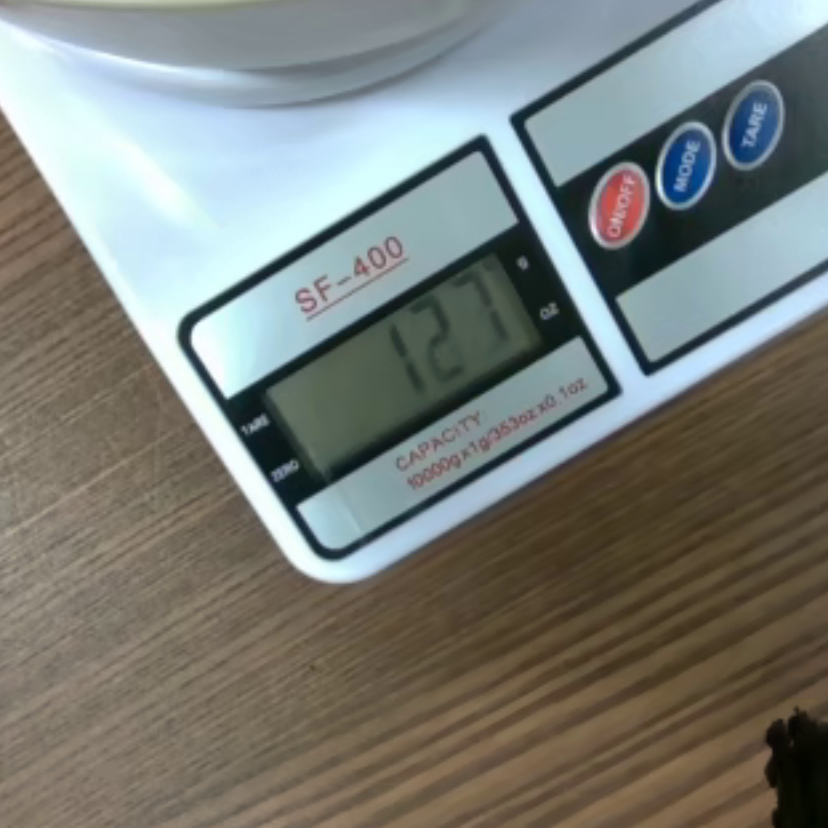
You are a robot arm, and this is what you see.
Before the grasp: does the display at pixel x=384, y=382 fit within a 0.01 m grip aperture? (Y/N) N.
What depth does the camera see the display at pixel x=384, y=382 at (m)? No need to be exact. Roughly 0.16 m.
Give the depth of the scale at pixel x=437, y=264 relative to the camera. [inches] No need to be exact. Roughly 6 in.
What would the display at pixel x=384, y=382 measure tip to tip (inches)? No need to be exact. Roughly 2 in.
